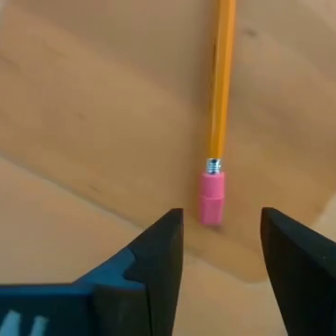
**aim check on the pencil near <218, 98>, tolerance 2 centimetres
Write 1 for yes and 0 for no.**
0

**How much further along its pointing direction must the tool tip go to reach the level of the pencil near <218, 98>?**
Roughly 3.6 centimetres ahead of the tips.

